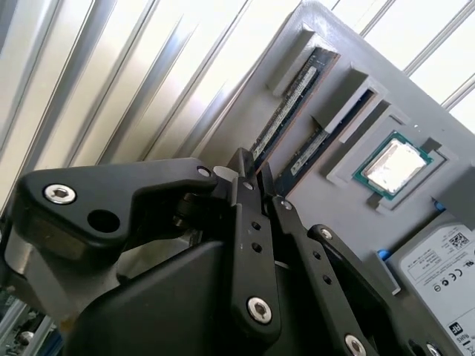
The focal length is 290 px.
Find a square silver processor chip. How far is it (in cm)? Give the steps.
Position in the image: (398, 162)
Endpoints: (374, 184), (413, 147)
Apparent size = √((413 - 374)² + (184 - 147)²) = 54 px
Real size ≈ 3.2 cm
Distance from the camera = focal length × real size / apparent size = 290 × 3.2 / 54 = 17.2 cm
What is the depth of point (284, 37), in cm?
15.9
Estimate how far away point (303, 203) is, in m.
0.210
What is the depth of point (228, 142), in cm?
18.6
